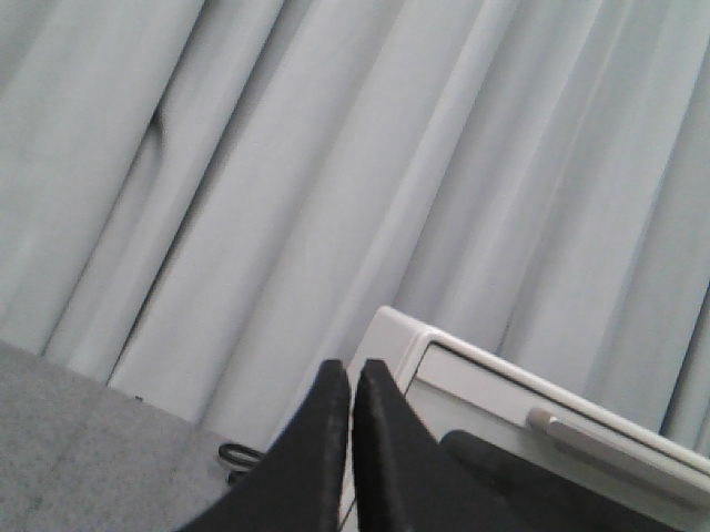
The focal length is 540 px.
(1) Need depth of the point at (181, 222) from the camera. I need it in m. No need to be exact.
Solution: 0.61 m
(2) Need depth of the point at (404, 221) from the camera. I need it in m. No need to be exact.
Solution: 0.63 m
(3) Need depth of the point at (637, 72) from the camera. I need it in m. No need to be exact.
Solution: 0.68 m
(4) Need depth of the point at (375, 386) from the camera. I need it in m. No need to be exact.
Solution: 0.10 m
(5) Need depth of the point at (382, 212) from the camera. I need it in m. No need to be exact.
Solution: 0.64 m
(6) Need depth of the point at (682, 244) from the camera. I need it in m. No need to be exact.
Solution: 0.69 m
